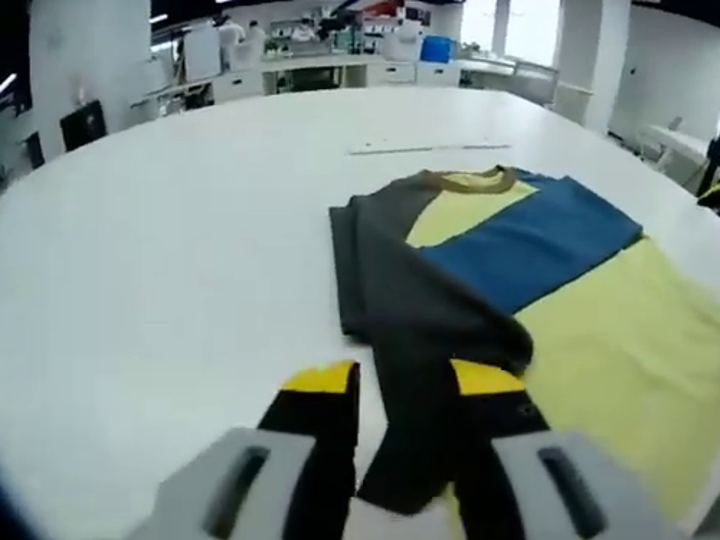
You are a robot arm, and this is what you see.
larger camera distance point column 275, row 25 or point column 594, row 406 ... point column 275, row 25
distance from point column 382, row 221 to point column 461, row 20 (centimetres) ... 659
point column 275, row 25–point column 294, row 43 distance (centimetres) ... 79
point column 602, row 105 z-depth (centimetres) ... 259
depth at point column 294, row 43 (centimetres) ... 380
